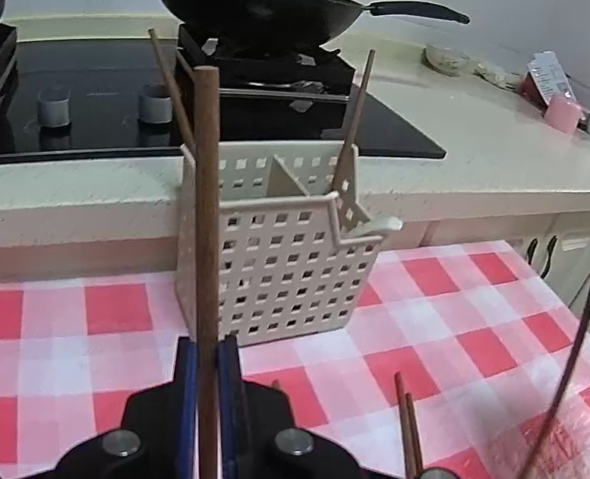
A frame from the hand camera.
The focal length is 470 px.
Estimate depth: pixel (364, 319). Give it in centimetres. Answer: 44.1 cm
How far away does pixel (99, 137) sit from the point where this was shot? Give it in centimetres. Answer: 40.7 cm
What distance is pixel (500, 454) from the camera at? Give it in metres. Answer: 0.339 m
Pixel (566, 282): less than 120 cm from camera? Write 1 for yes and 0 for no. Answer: 1
